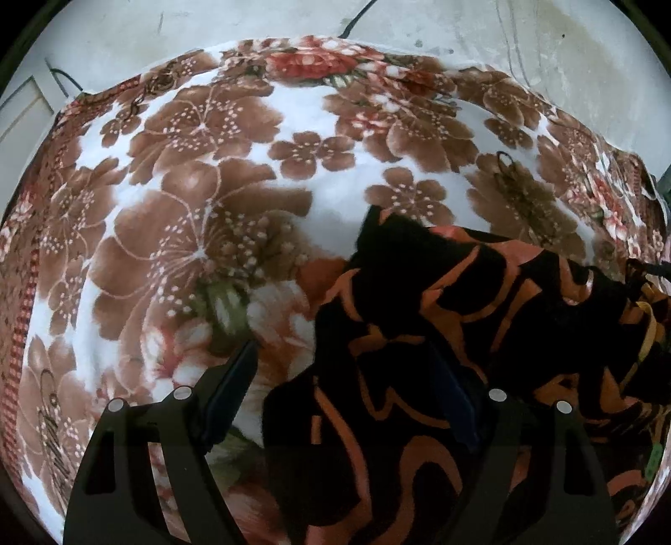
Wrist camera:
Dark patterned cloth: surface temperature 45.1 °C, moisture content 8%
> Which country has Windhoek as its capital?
Namibia
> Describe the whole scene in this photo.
A large piece of fabric printed with flowers is spread out, with a rumpled dark cloth with orange-brown swirls lying on top of it at the lower right. Dark gripper fingers reach in from the bottom edge, and a pale, marked surface shows at the top.
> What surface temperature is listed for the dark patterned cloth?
The listed surface temperature is 45.1 °C.
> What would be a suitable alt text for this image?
Two dark grippers reach toward a crumpled black and orange-brown cloth lying on flower-printed fabric.
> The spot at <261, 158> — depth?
approx. 0.228 m
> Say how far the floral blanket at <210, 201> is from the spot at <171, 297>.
approx. 0.088 m
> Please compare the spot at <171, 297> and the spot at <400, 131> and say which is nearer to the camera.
the spot at <171, 297>
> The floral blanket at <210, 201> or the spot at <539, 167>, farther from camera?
the spot at <539, 167>
